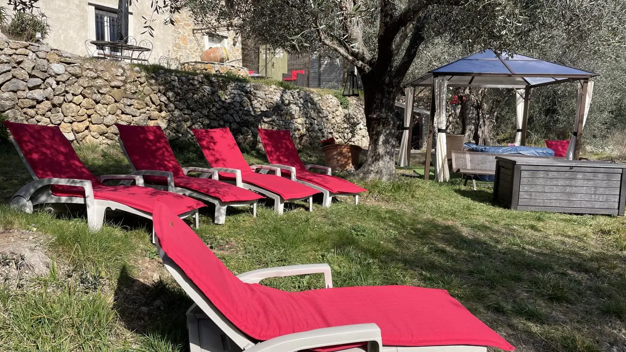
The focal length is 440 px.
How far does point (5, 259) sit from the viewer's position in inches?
108

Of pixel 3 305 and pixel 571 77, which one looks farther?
pixel 571 77

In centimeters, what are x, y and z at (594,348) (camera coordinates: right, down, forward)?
(170, 105, 268)

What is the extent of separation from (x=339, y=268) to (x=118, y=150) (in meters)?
6.84

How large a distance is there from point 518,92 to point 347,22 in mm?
7110

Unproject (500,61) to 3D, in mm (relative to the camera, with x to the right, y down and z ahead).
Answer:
(3893, -2374, 9195)

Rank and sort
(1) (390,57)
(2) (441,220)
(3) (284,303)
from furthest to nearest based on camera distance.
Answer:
(1) (390,57) → (2) (441,220) → (3) (284,303)

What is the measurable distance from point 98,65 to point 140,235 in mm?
6405

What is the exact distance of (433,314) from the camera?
2.10m

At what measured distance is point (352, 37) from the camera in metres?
7.43

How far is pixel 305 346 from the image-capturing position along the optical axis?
1634 mm

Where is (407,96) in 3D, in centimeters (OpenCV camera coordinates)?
(241, -203, 1123)

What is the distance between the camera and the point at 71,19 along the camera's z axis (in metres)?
11.6

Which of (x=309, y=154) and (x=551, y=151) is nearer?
(x=551, y=151)

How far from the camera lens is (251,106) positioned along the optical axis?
12.0m

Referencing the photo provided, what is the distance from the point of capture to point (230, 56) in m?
16.3

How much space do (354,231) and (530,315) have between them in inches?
82.7

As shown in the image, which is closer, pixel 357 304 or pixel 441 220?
pixel 357 304

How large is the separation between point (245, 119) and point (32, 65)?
196 inches

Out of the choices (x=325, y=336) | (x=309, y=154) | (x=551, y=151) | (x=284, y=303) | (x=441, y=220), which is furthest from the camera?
(x=309, y=154)

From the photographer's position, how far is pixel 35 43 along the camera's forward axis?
8188 mm

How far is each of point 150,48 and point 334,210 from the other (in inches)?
393

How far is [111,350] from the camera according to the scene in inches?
91.0
